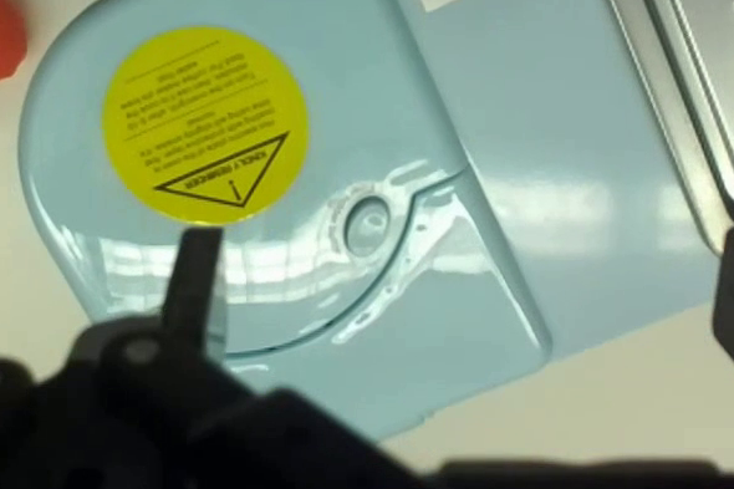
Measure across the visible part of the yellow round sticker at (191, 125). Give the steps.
Physical size ~ 6.4 cm
Endpoints: (102, 125), (307, 125)
Size in pixels = 307 - 102 = 205 px
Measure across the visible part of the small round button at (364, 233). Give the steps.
Physical size ~ 2.0 cm
Endpoints: (359, 254), (374, 195)
Size in pixels = sqrt((374 - 359)**2 + (254 - 195)**2) = 61 px
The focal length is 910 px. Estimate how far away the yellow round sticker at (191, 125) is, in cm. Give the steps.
Distance from the camera = focal length * physical size / size in pixels = 910 * 6.4 / 205 = 28.4 cm
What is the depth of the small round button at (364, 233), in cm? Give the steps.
Distance from the camera = focal length * physical size / size in pixels = 910 * 2.0 / 61 = 29.8 cm
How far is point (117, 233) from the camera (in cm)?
29.8
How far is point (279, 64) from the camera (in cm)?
27.7
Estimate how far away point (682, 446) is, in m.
0.530
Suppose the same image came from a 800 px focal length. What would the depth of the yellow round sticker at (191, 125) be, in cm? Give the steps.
Distance from the camera = focal length * physical size / size in pixels = 800 * 6.4 / 205 = 25.0 cm
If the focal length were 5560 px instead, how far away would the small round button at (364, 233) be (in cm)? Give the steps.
Distance from the camera = focal length * physical size / size in pixels = 5560 * 2.0 / 61 = 182.3 cm
